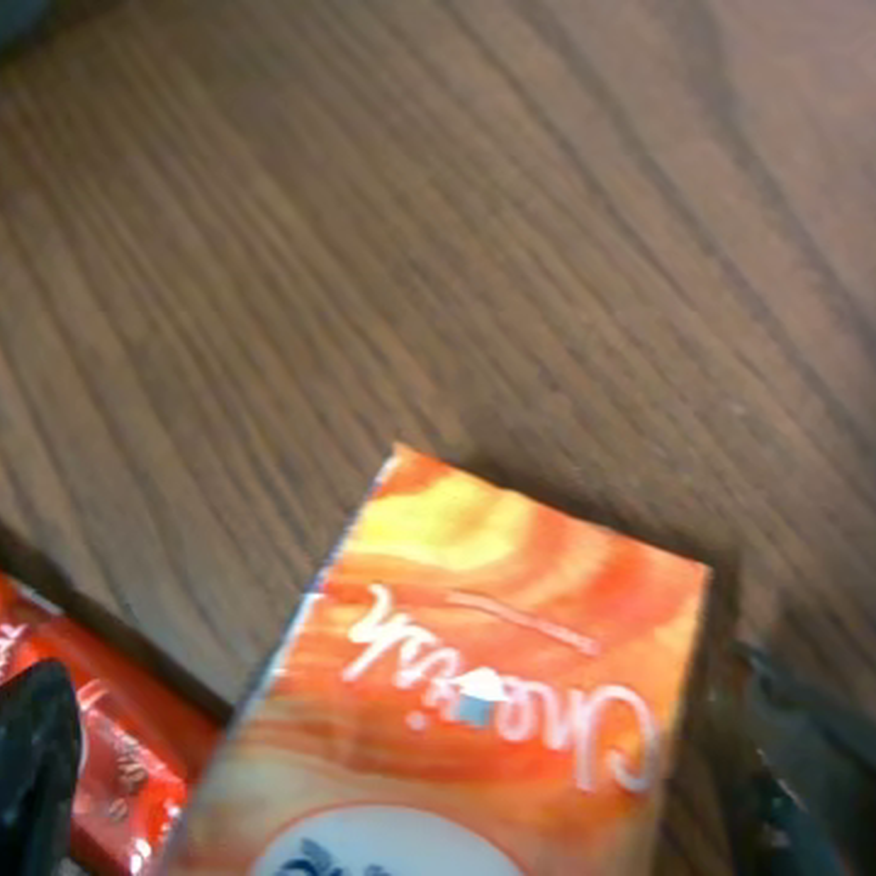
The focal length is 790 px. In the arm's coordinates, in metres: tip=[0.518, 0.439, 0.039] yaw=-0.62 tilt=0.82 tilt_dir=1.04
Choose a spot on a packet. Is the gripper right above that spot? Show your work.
Packet: pixel (448, 743)
Going straight down, the gripper lands at: (373, 724)
Offset right in the image ≈ 0.009 m
Offset up in the image ≈ -0.002 m
Image right, in the arm's axes = (cos(yaw), sin(yaw)) = (cos(-0.62), sin(-0.62)) = (0.814, -0.581)
Image up, in the arm's axes = (-sin(yaw), cos(yaw)) = (0.581, 0.814)
Move = offset right × image right + offset up × image up = 0.009 × (0.814, -0.581) + (-0.002) × (0.581, 0.814) = (0.006, -0.007) m
Target = tip + move = (0.518, 0.439) + (0.006, -0.007) = (0.524, 0.432) m
Distance to move = √(0.006² + (-0.007)²) = 0.009 m
Lined up (within 0.02 m)? 0.009 < 0.02, so yes
